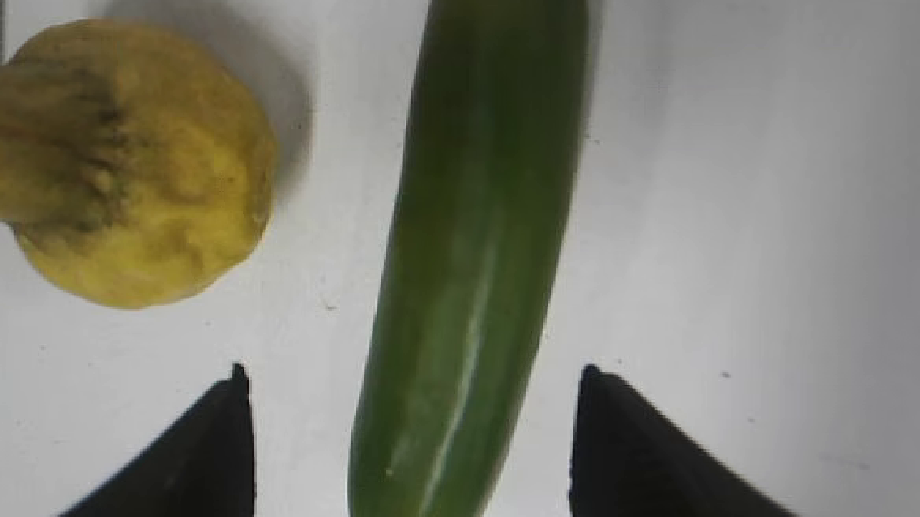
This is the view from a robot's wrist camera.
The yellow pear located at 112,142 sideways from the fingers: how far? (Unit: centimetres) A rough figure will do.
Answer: 6 centimetres left
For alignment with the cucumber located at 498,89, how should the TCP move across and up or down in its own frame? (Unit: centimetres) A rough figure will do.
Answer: 2 centimetres right, 4 centimetres up
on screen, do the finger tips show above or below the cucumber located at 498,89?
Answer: below
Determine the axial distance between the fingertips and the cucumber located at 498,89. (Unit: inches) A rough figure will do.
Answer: 3 inches
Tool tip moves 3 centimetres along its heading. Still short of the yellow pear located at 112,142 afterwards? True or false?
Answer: true
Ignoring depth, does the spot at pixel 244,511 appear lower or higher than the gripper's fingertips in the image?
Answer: lower
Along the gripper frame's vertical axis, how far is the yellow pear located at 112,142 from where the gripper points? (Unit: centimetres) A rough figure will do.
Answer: 3 centimetres up
